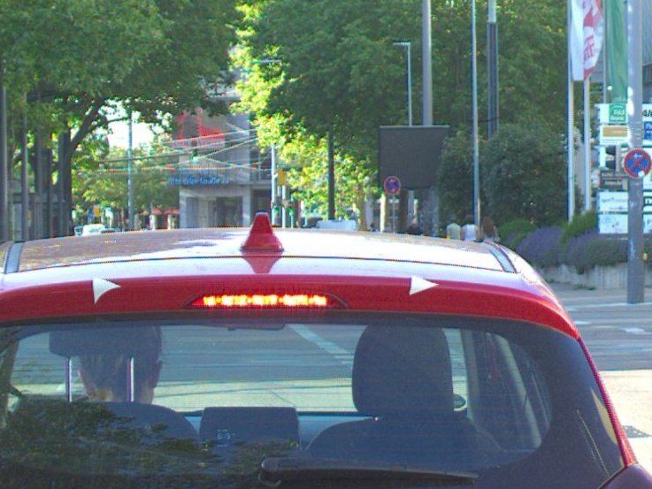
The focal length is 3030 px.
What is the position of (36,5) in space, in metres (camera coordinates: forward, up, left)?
(65.10, 5.08, 6.18)

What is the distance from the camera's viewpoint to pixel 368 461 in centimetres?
522

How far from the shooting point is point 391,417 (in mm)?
5227

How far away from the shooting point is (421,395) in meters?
5.29

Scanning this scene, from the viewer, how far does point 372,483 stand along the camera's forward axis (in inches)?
205

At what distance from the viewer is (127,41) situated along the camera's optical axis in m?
64.2

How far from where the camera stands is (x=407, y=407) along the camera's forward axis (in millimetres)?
6301

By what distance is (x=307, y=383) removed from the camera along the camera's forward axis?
209 inches

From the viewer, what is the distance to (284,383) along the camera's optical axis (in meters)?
5.28

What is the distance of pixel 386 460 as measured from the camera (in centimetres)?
512
